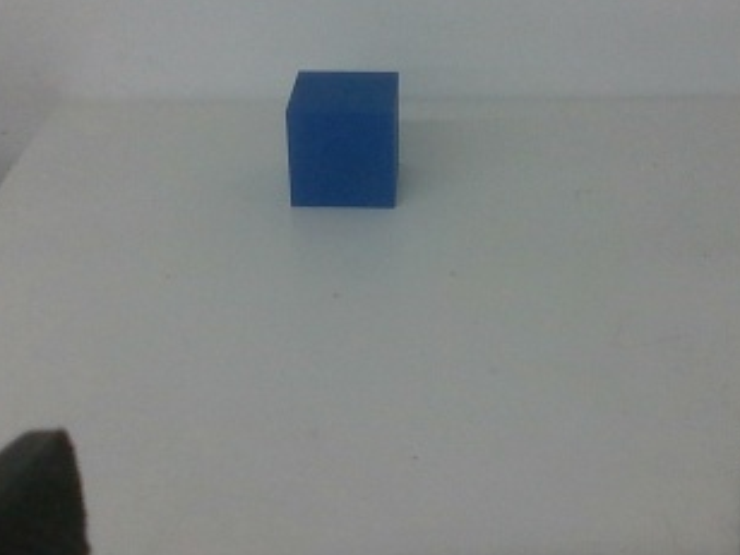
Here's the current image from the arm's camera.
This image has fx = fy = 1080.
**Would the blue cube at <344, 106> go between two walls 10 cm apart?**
yep

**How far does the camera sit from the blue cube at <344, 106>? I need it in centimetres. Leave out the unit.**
50.8

